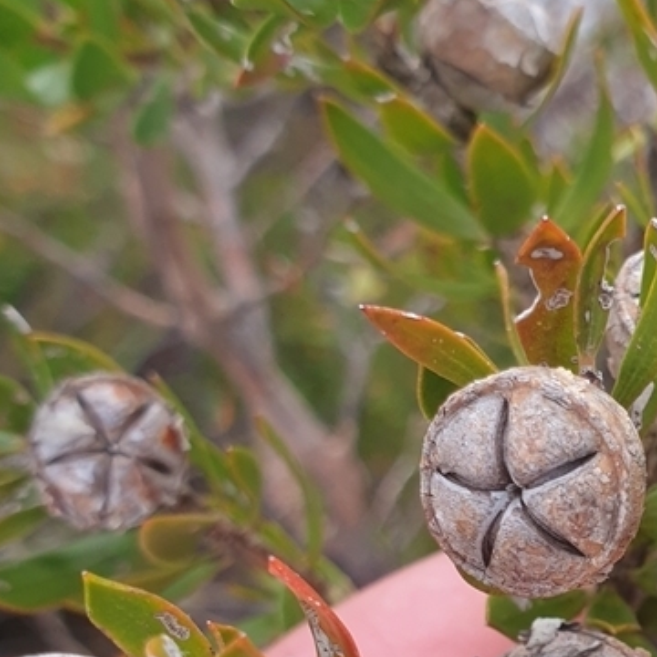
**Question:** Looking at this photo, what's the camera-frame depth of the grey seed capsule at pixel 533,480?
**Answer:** About 10.3 centimetres from the camera.

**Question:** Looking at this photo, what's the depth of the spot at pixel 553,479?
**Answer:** About 10.3 centimetres from the camera.

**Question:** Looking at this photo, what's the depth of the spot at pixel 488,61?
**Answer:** About 14.7 centimetres from the camera.

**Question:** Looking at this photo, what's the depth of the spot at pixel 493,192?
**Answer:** About 14.5 centimetres from the camera.

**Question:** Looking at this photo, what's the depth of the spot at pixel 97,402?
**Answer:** About 14.6 centimetres from the camera.

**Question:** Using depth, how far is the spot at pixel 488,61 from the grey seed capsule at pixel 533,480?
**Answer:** Around 5.9 centimetres, point to point.

